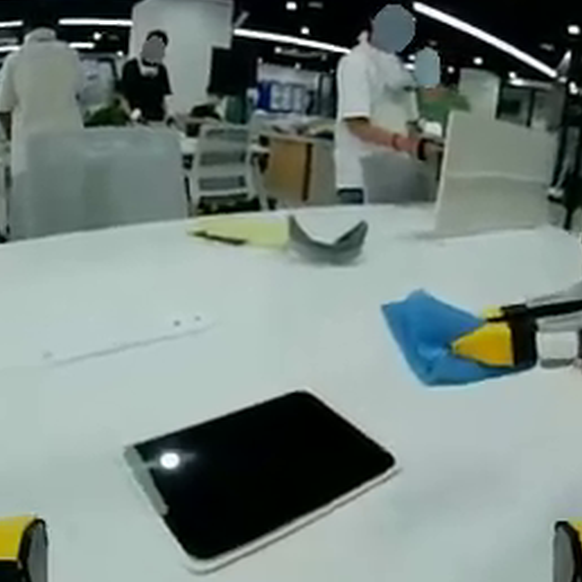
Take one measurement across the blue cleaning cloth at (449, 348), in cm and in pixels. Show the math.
Real span ≈ 8.3 cm
Endpoints: (414, 292), (470, 381)
Apparent span = √((470 - 414)² + (381 - 292)²) = 105 px
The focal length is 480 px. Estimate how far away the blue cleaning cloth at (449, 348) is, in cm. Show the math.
Distance = focal length · real span / apparent span = 480 · 8.3 / 105 = 37.9 cm
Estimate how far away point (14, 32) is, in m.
4.89
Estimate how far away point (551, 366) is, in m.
0.33
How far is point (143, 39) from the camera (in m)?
4.95
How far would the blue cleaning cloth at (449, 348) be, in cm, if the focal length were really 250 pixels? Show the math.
Distance = focal length · real span / apparent span = 250 · 8.3 / 105 = 19.8 cm
